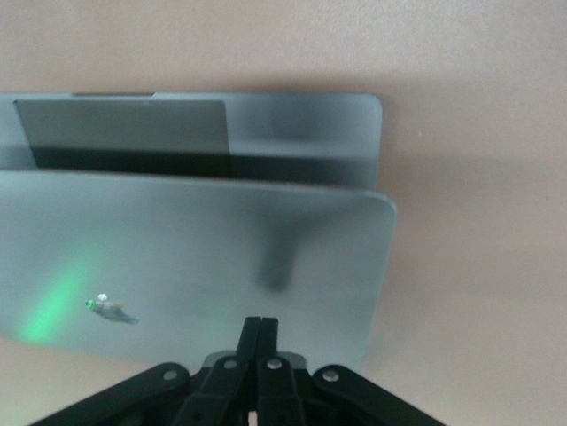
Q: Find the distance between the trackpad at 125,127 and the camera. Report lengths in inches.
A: Looks like 7.9 in.
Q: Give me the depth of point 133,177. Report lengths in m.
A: About 0.149 m.
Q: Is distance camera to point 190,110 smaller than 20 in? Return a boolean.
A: true
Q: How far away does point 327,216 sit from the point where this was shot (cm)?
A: It's 14.2 cm away.
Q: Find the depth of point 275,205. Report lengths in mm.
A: It's about 143 mm away.
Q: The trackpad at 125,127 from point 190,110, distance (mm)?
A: Best guess: 44 mm.
